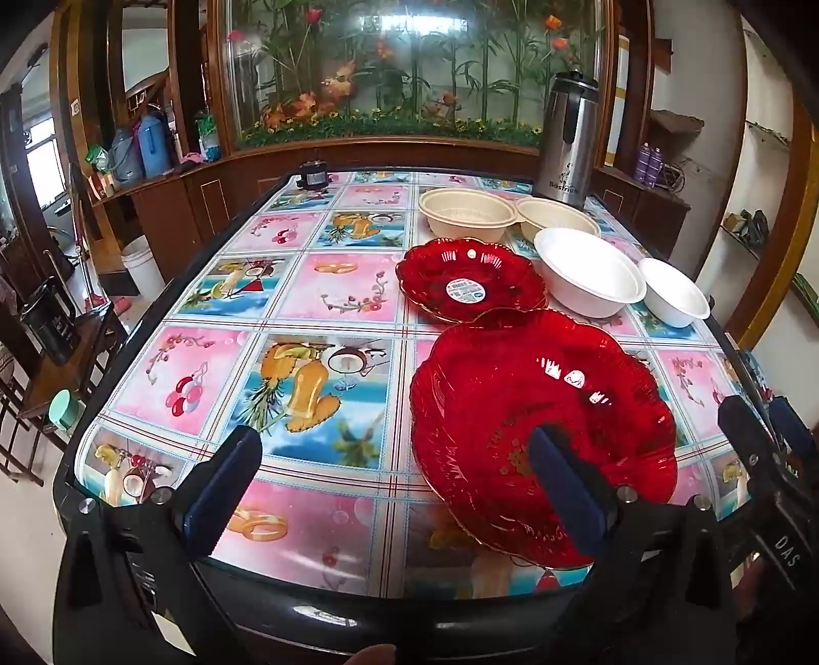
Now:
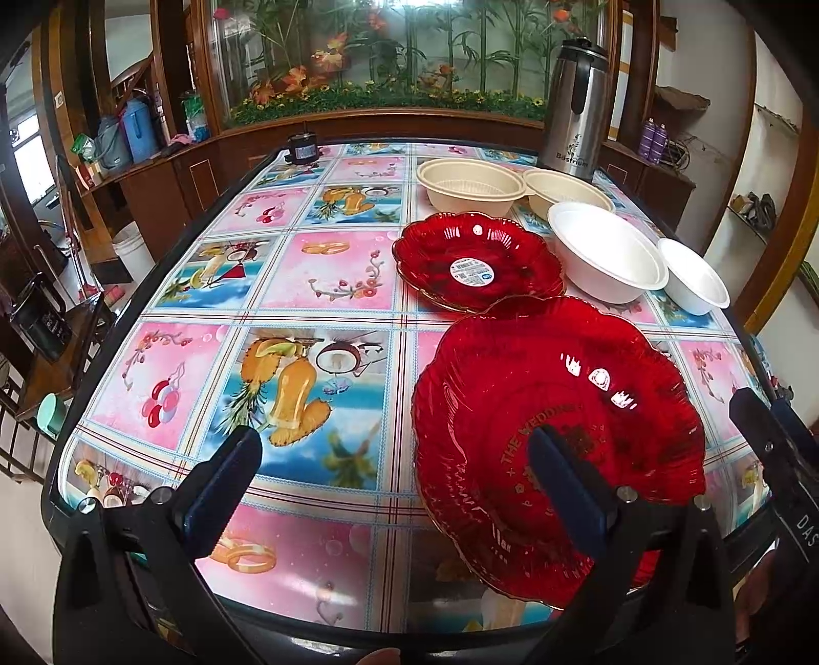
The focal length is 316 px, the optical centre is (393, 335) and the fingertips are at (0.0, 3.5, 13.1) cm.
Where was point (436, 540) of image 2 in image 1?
[430, 512]
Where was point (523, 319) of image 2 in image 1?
[508, 329]
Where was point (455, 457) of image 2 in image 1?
[447, 444]
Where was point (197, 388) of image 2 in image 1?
[219, 383]
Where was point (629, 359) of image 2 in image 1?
[604, 363]
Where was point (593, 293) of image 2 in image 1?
[574, 308]
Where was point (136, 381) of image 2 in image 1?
[160, 377]
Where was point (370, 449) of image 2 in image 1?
[374, 436]
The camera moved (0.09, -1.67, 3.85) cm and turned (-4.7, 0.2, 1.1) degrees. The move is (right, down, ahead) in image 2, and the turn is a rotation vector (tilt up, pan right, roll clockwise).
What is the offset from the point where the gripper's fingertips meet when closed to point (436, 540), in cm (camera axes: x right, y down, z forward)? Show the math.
Same point in image 1: (430, 512)
Lens distortion: too large to triangulate
Depth by eye ~ 14.6 cm
Right of the camera ~ 2.4 cm
Down from the camera ~ 11.3 cm
From the fingertips = (right, down, depth) - fingertips = (2.4, 11.3, 14.6) - (0.0, 3.5, 13.1) = (2.4, 7.8, 1.5) cm
Between the fingers? no
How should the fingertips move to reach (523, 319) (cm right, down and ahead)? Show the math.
Same point in image 1: (508, 329)
Lens distortion: small
Without the rotation = (508, 329) rotated by (4.7, -0.2, -1.1) degrees = (507, 301)
Parallax in y = 301 - 319 = -18 px
Pixels from centre = 301 - 335 = -34 px
Depth = (focal length * move down - pixels from centre * move ahead) / parallax = (316 * (-1.67) - (-34) * 3.85) / (-18) = (-527.72 - (-130.9)) / (-18) = -396.82 / (-18) = 22.0 cm
Right of the camera ~ 9.7 cm
Down from the camera ~ -1.2 cm
From the fingertips = (right, down, depth) - fingertips = (9.7, -1.2, 22.0) - (0.0, 3.5, 13.1) = (9.7, -4.7, 8.9) cm
Between the fingers? no
